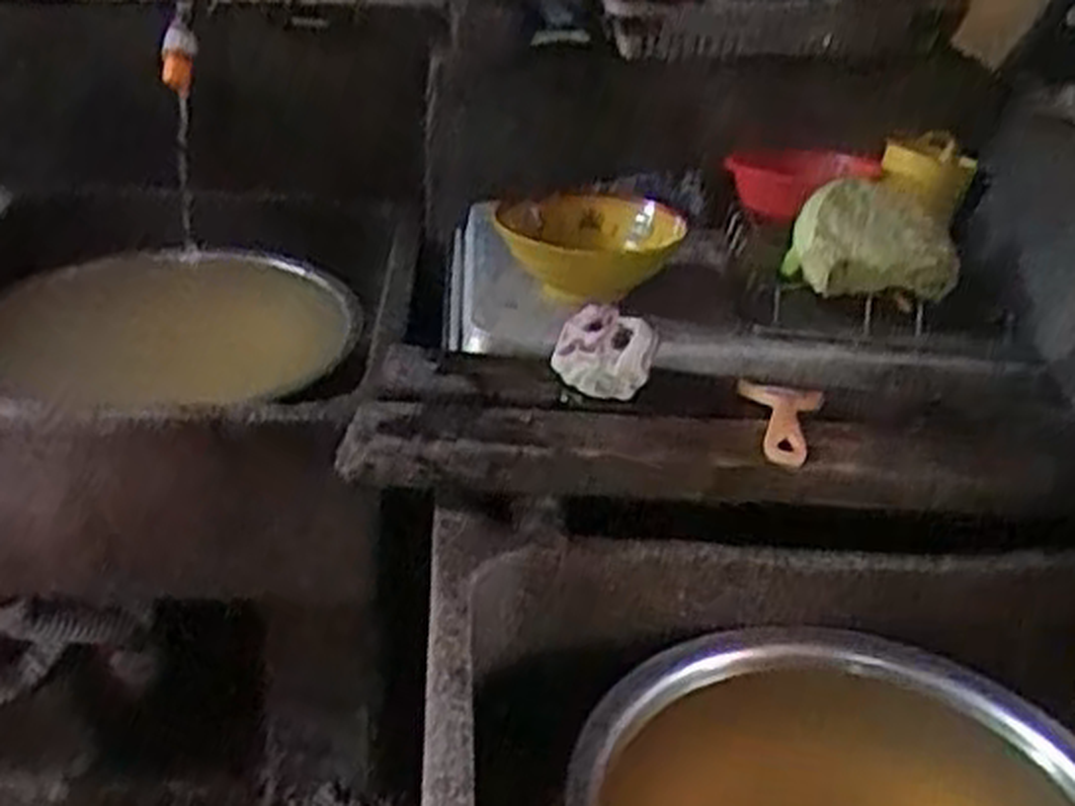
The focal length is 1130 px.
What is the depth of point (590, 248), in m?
0.980
